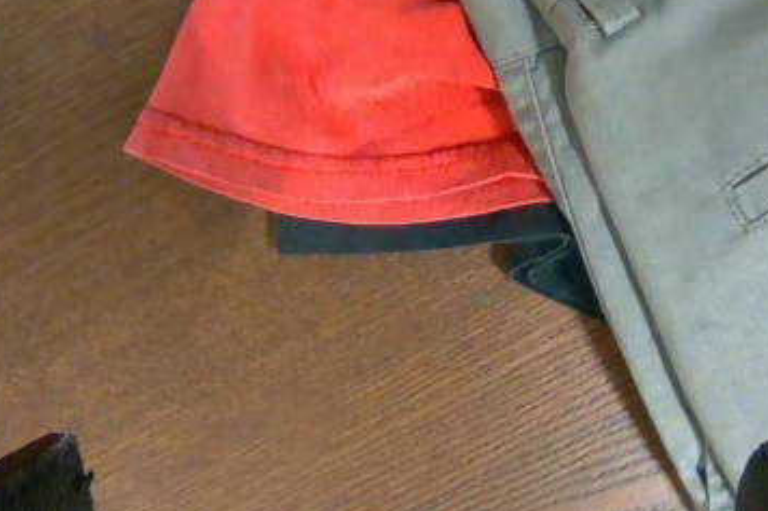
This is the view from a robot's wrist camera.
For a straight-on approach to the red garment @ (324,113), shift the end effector 2.8 centimeters left and 1.1 centimeters up.
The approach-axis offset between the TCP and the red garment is 14.0 centimeters.
